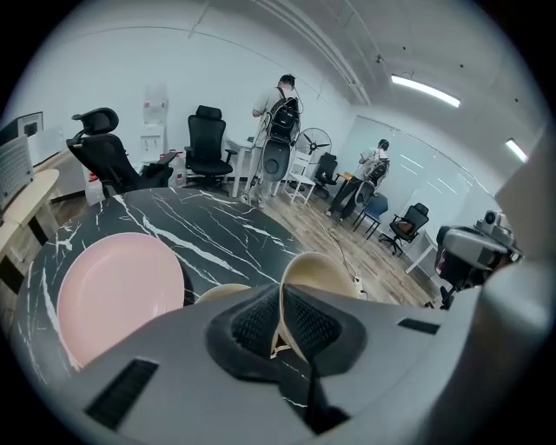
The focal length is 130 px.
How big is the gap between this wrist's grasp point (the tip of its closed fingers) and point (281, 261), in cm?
19.7

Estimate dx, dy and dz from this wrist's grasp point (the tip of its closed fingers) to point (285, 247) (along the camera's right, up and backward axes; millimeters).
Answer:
(12, -15, -235)

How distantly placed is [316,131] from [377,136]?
5.339ft

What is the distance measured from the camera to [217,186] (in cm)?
188.1

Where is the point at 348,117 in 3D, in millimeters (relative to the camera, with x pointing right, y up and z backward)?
(1925, 2830, -2739)

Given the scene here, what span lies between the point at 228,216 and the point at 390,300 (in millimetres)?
1995

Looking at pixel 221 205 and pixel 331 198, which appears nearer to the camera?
pixel 221 205

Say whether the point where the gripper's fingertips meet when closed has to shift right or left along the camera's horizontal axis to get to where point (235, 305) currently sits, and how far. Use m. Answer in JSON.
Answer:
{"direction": "left", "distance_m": 0.032}

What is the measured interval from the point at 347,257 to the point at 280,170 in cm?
137.8

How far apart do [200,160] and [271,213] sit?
1.181 m

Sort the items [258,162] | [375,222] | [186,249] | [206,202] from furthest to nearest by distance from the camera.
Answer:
[375,222] > [258,162] > [206,202] > [186,249]

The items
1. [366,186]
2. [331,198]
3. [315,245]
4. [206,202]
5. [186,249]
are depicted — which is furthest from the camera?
[331,198]

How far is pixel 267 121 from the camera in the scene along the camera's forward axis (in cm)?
109.2

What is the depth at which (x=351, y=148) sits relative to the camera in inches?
116.50

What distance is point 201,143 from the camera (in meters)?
1.384

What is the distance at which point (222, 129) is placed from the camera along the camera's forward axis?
4.848ft

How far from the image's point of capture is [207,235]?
11.44 inches

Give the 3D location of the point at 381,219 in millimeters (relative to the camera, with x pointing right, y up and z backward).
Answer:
(2479, 58, -2646)

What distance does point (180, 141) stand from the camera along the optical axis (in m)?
1.306

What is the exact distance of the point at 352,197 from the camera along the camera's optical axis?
2208 mm

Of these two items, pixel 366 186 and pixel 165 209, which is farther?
pixel 366 186

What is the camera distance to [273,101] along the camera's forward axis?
101.3 centimetres

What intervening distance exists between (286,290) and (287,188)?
2816 millimetres

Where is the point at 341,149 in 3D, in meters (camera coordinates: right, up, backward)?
(1.777, 2.001, -3.159)

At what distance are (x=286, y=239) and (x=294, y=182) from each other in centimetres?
287.0

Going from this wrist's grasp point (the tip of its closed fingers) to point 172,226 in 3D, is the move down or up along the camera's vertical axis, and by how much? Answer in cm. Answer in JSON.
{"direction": "up", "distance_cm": 4.2}
